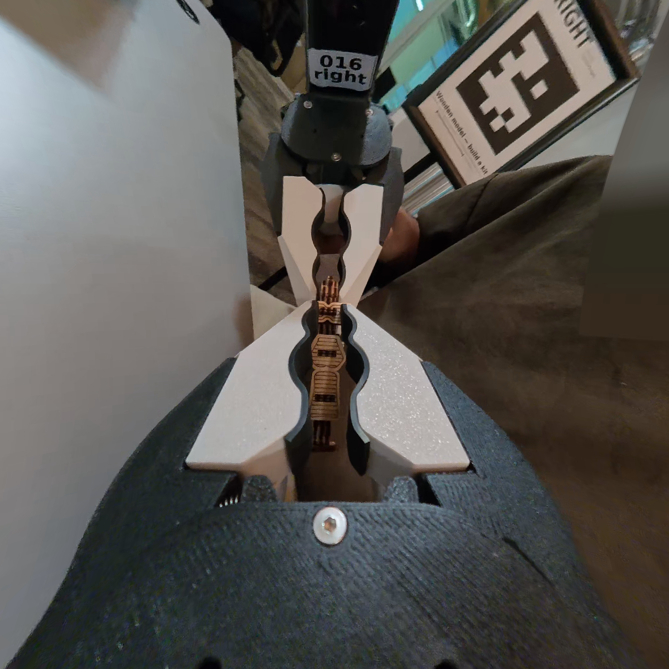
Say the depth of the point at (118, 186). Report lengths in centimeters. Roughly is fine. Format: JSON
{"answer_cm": 16}

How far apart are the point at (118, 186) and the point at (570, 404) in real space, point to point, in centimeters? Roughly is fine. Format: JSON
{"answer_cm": 32}

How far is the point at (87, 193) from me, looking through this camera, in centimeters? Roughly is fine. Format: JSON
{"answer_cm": 14}

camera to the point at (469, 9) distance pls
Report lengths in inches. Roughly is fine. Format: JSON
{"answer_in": 126}

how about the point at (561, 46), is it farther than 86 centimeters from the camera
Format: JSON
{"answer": false}

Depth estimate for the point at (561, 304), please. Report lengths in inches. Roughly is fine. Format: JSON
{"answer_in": 9}

